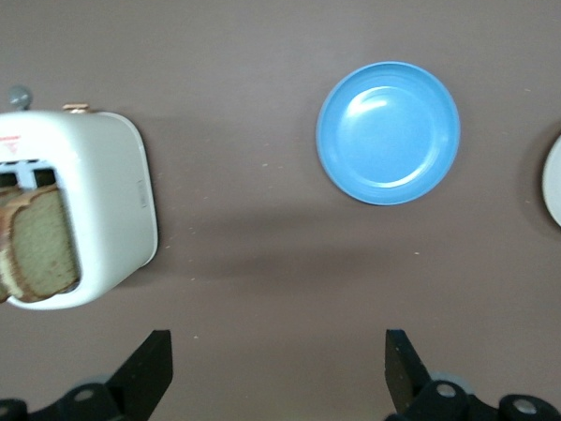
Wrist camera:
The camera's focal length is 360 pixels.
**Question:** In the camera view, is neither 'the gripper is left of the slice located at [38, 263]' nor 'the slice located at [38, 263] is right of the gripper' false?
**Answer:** no

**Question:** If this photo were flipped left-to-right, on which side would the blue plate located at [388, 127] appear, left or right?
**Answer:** left

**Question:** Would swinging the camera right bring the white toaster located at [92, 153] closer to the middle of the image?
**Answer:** no

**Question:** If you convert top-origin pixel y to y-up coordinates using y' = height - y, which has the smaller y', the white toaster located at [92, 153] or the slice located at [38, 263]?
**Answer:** the slice

